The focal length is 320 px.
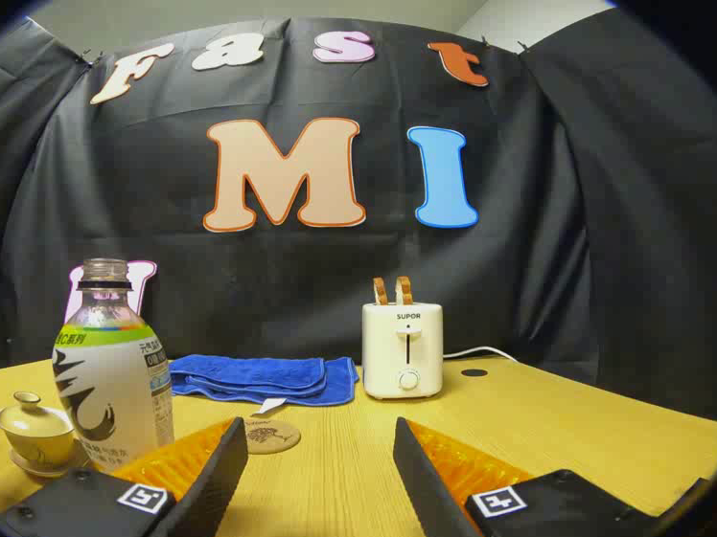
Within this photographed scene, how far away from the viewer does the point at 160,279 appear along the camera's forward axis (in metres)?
0.649

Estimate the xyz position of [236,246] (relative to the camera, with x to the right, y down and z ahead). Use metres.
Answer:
(-0.285, -0.062, 0.679)

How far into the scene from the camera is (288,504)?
18.3cm

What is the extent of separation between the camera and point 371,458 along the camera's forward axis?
278mm

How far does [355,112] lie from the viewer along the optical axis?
718mm

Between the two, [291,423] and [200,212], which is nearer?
[291,423]

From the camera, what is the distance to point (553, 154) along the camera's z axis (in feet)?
2.545

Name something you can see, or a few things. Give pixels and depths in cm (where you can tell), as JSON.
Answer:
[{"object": "folded blue towel", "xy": [262, 377], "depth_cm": 49.9}, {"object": "pale wooden table", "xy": [578, 436]}, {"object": "lid", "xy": [30, 405]}, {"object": "toaster", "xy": [402, 348], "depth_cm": 44.8}, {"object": "coaster", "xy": [273, 436], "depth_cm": 31.7}, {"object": "water bottle", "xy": [113, 379]}]

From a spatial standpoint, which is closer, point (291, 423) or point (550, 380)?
point (291, 423)

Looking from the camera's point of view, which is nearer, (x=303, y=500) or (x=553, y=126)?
(x=303, y=500)

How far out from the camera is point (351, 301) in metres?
0.705

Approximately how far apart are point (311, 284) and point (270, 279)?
9.5cm

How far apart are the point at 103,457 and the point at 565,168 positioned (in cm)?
114.8

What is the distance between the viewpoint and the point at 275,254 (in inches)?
27.00

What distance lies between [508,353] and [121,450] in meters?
0.853

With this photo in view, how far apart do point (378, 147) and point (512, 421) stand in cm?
71.2

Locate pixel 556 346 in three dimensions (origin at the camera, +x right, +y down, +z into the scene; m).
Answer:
(0.600, 0.249, 0.751)

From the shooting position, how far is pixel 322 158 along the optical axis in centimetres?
69.3
